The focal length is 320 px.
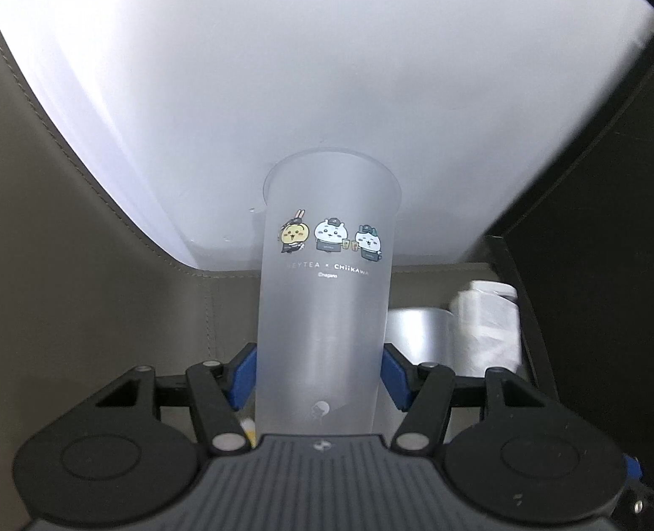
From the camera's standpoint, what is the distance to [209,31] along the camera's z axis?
5.32 inches

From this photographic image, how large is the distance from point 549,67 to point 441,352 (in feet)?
0.80

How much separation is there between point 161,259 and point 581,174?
1.366ft

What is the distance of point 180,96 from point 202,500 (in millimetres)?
212

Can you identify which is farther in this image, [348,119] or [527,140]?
[527,140]

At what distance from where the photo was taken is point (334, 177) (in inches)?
5.18

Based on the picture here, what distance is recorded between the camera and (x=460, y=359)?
241 mm

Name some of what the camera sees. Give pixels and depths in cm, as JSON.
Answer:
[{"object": "plain white backdrop", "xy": [324, 100], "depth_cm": 19.2}, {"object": "grey stitched leather-like mat", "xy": [92, 289], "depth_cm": 16.0}]

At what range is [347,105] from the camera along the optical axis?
0.20 meters

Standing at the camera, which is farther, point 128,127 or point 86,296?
point 128,127

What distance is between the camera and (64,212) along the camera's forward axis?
138 mm

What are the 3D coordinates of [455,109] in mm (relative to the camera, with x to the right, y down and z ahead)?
(97, -119, 204)

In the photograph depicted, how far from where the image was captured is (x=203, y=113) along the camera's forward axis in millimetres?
184

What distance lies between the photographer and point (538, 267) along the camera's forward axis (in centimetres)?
30.6

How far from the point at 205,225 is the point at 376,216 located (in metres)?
0.20

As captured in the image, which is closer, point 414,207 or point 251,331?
point 251,331

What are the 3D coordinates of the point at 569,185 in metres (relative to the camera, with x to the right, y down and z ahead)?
(0.257, -0.087, 0.255)

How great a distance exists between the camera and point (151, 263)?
23.3 centimetres
